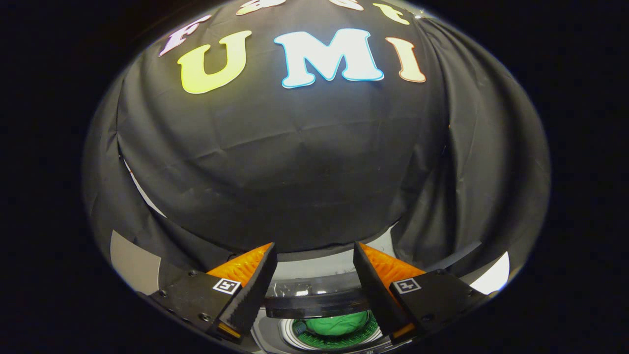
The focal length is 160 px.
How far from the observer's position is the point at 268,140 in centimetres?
55.6

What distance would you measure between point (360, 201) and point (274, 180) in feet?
1.472

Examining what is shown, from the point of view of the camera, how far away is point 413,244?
0.825 m

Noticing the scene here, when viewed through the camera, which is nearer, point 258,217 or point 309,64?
point 309,64

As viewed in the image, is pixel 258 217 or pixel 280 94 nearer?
pixel 280 94

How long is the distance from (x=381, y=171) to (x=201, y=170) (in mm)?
820

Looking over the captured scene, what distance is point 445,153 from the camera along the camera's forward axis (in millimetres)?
576

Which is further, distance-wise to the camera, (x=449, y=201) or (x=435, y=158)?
(x=435, y=158)

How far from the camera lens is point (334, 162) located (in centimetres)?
65.1

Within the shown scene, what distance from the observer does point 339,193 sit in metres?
0.753

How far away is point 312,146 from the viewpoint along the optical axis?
595 mm

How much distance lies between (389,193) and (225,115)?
2.941ft

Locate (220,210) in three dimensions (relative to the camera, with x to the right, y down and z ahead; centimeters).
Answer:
(-48.0, 15.2, 67.9)

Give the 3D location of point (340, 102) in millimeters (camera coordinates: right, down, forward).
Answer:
(81, -339, 508)

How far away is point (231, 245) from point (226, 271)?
95.8cm

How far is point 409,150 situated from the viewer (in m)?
0.695

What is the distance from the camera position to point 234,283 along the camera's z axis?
6.4cm

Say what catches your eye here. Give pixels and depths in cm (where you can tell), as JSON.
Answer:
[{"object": "black cloth wall", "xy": [295, 162], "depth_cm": 62.1}, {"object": "dark transparent lid", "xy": [314, 307]}, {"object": "green clothes", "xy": [336, 324]}]
